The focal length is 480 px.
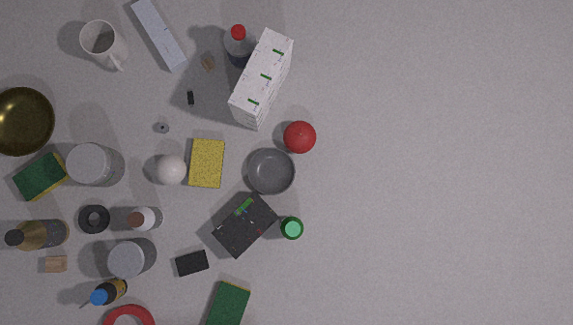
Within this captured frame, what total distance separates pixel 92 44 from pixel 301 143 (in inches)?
20.59

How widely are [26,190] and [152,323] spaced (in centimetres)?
39.0

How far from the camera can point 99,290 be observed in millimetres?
915

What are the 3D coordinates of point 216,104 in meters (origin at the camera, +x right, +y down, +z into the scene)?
(-0.158, -0.131, 1.072)

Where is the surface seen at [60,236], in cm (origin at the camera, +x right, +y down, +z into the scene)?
(-47.4, 15.4, 99.3)

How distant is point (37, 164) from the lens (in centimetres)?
101.1

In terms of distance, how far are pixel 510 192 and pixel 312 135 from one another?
46.0 centimetres

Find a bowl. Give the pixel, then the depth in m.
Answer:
[272, 171], 1.058 m

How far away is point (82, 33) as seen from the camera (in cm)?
99.2

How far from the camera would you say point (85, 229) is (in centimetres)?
102.0

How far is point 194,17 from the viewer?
1088 millimetres

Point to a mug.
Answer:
(100, 41)

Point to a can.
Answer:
(131,257)

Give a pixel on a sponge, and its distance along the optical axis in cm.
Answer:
[206,162], 103.1 cm

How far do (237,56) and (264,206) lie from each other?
0.317m

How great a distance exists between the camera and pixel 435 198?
3.504ft

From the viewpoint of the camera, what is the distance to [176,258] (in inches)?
40.13

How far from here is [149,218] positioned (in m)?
0.936
